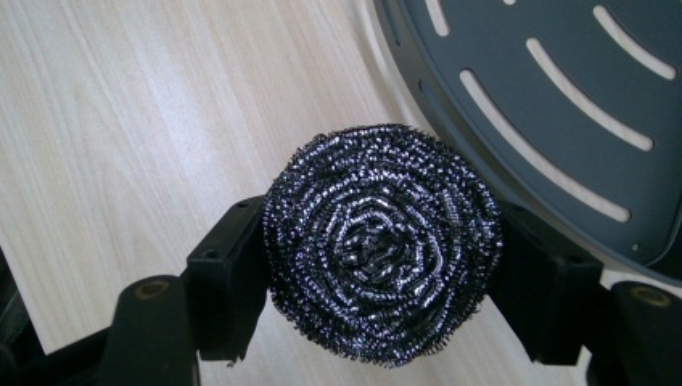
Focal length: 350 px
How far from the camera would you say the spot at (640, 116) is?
Depth: 18.7 centimetres.

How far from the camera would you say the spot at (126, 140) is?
Depth: 18.7 centimetres.

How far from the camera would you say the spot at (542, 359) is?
Depth: 7.1 centimetres.

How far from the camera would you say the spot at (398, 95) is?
Depth: 18.8 centimetres.

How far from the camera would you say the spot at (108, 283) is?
Depth: 18.6 centimetres.

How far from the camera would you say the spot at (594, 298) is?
Depth: 6.7 centimetres.

